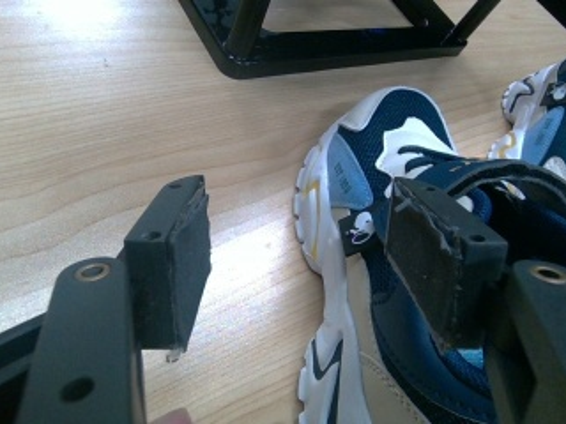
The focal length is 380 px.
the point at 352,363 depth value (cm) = 13.8
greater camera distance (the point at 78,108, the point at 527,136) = point at 527,136
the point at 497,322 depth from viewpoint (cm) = 7.4
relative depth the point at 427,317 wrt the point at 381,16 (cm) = -27.2
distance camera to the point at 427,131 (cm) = 21.0
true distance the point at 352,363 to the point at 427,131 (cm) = 13.2
